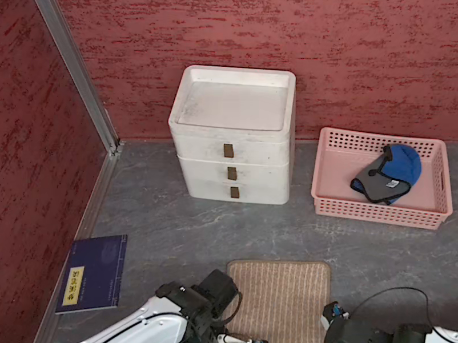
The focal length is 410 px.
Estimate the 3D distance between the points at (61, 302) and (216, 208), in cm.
40.3
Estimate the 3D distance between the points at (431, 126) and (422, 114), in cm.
6.1
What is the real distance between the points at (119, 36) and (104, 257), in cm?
53.5
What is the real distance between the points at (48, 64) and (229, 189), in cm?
50.8
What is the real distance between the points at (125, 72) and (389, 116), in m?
0.73
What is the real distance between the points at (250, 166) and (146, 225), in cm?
31.6
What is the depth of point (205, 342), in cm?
69.5
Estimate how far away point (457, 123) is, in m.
1.23
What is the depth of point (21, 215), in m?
0.86
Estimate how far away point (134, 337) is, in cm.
52.2
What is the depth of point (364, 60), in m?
1.05
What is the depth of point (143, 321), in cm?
54.7
